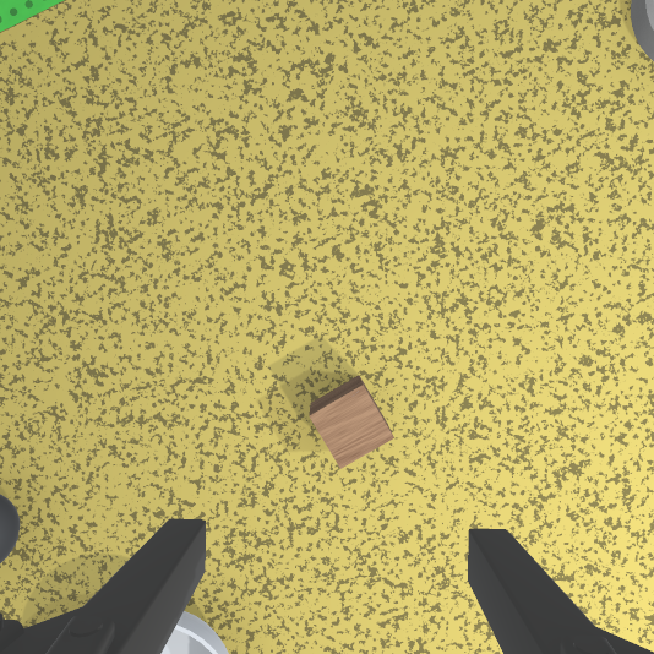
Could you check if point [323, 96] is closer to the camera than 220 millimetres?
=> no
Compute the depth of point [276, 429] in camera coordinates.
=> about 385 millimetres
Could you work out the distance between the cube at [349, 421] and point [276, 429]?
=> about 67 millimetres
